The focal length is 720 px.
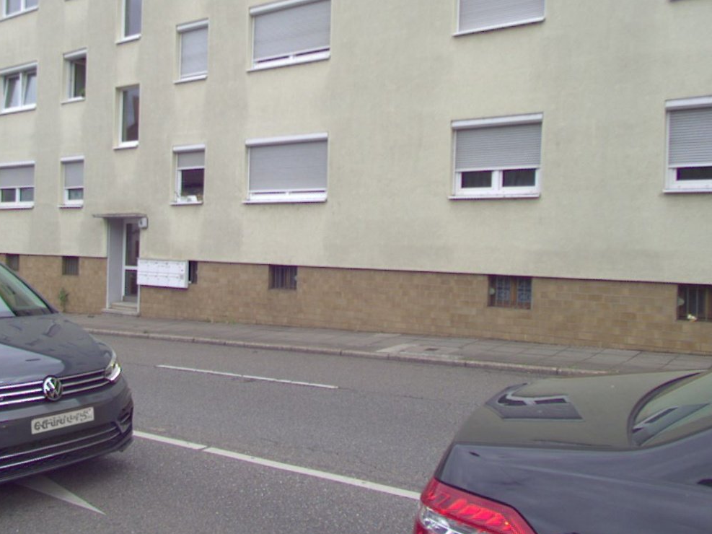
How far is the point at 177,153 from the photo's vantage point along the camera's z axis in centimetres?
1716

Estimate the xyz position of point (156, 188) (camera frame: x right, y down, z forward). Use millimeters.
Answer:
(-4992, -1896, 17449)

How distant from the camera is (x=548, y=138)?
41.4 feet

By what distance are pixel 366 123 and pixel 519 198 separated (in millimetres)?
3358

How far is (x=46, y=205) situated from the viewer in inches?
779

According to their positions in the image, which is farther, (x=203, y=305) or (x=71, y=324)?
(x=203, y=305)

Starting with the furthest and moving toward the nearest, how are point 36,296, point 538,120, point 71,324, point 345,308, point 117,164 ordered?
1. point 117,164
2. point 345,308
3. point 538,120
4. point 36,296
5. point 71,324

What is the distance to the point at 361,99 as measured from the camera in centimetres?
1442

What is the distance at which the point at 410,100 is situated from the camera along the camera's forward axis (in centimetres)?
1387

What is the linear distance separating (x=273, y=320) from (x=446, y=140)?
525 cm

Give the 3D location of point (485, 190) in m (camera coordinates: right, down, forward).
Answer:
(2.27, -1.34, 13.33)

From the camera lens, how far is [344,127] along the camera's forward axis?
48.0ft

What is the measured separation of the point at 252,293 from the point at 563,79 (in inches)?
298

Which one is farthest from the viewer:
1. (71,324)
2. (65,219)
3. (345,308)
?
(65,219)

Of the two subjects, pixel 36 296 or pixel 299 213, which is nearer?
pixel 36 296

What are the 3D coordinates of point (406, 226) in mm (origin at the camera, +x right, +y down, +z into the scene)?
(928, -749, 13965)

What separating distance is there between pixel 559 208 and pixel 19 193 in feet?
52.5

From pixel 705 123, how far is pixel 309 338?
24.2 feet

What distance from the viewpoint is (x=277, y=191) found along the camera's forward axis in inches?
616

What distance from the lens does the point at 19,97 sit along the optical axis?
2075 centimetres

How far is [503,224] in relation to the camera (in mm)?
13004

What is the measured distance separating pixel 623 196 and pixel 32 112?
16.3 m
